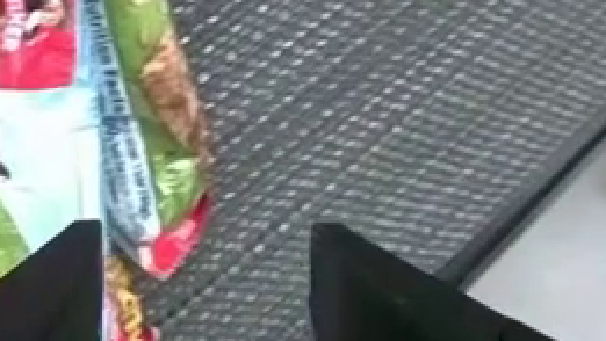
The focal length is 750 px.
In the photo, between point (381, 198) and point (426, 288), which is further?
point (381, 198)

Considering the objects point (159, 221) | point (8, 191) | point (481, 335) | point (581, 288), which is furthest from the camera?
point (581, 288)

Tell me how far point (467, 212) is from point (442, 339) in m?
0.225

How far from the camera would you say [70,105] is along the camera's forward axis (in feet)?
0.484

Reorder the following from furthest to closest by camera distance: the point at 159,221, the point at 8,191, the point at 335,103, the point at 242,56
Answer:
the point at 335,103 → the point at 242,56 → the point at 159,221 → the point at 8,191

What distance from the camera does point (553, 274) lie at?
1901 mm

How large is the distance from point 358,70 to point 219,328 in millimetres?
92

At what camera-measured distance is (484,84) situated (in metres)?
0.283

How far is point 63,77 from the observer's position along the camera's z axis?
14.5cm

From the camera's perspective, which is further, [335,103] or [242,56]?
[335,103]

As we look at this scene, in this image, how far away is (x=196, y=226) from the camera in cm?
20.7

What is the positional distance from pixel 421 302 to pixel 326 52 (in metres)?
0.159

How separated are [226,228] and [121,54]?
0.078 m

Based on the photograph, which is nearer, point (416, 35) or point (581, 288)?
point (416, 35)

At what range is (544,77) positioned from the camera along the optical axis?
30.3cm

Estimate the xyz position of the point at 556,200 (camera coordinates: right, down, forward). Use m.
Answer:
(0.096, 0.011, 0.325)

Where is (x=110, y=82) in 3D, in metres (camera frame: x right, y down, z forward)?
(-0.045, -0.021, 0.171)

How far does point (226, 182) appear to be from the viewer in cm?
22.5

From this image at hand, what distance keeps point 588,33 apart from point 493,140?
0.193ft

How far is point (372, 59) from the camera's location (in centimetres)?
24.7

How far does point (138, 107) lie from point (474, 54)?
0.141 meters

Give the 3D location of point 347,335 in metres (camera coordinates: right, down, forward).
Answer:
(0.005, 0.019, 0.094)

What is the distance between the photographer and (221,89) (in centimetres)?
21.5
